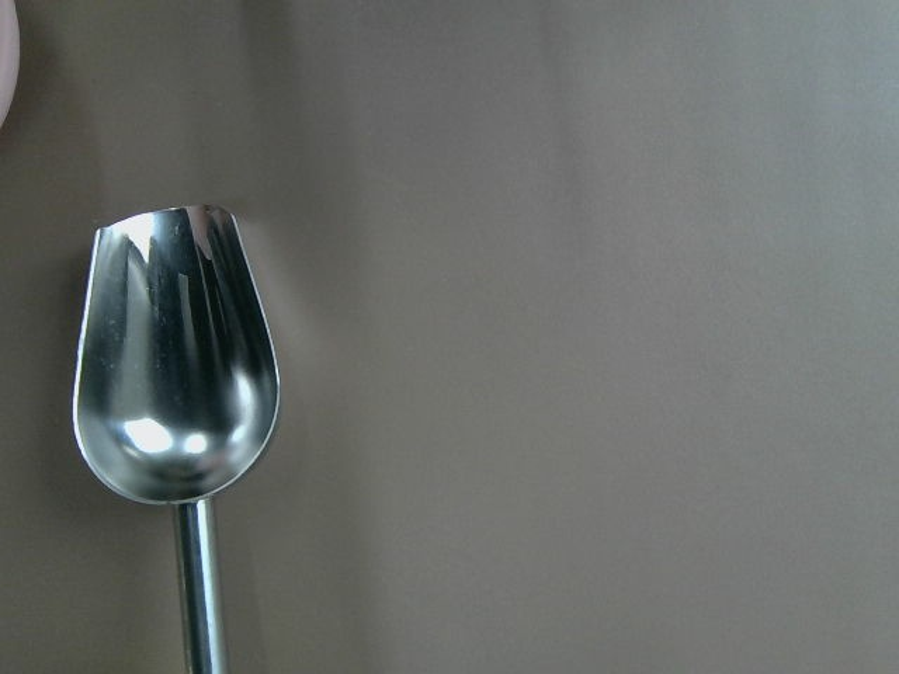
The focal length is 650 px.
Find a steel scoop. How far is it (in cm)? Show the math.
Pixel: (176, 364)
Edges: (76, 440), (268, 440)
Span in pixels = 268 - 76 = 192 px
True span: about 8.7 cm
Distance from the camera = focal length * true span / span in pixels = 650 * 8.7 / 192 = 29.5 cm
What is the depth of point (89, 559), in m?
0.344
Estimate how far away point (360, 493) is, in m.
0.345
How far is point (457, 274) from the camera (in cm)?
34.2
